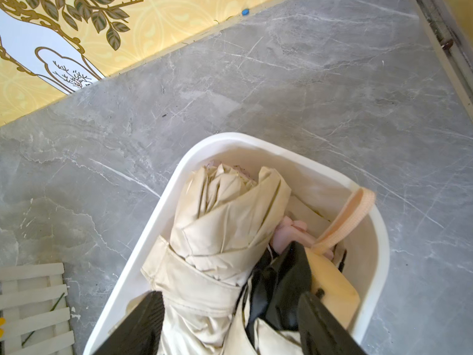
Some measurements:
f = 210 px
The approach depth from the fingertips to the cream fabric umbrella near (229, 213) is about 2.2 inches.
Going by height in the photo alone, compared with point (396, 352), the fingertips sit higher.
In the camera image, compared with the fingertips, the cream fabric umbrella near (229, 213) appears higher.
